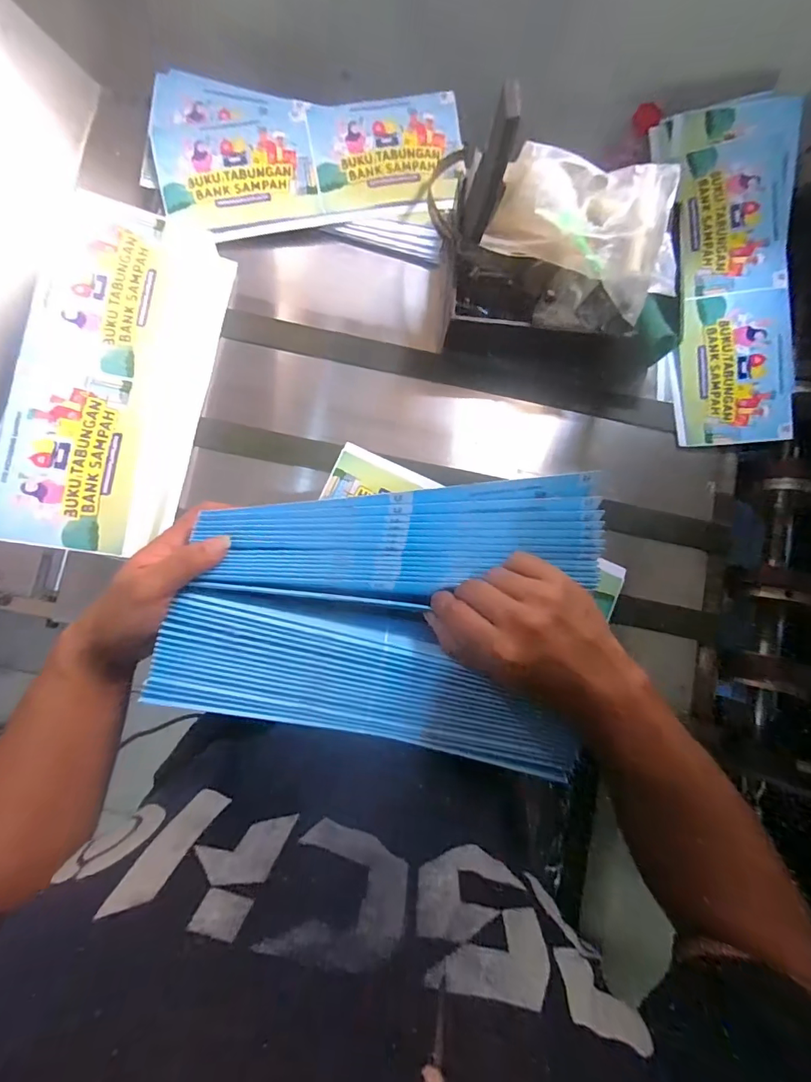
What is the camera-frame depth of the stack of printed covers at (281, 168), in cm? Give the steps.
Edges: (149, 113), (461, 145)
Physical span across the view ≈ 32.0 cm
Span in pixels = √((461 - 149)² + (145 - 113)²) = 314 px
Focal length ≈ 460 px
Distance = focal length · physical span / span in pixels = 460 · 32.0 / 314 = 46.9 cm
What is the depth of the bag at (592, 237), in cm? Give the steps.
Edges: (582, 157), (546, 327)
Physical span across the view ≈ 16.4 cm
Span in pixels = √((582 - 546)² + (327 - 157)²) = 174 px
Distance = focal length · physical span / span in pixels = 460 · 16.4 / 174 = 43.4 cm
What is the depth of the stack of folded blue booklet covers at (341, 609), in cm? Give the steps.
Edges: (182, 588), (596, 585)
Physical span across the view ≈ 32.4 cm
Span in pixels = √((596 - 182)² + (588 - 585)²) = 414 px
Distance = focal length · physical span / span in pixels = 460 · 32.4 / 414 = 36.0 cm
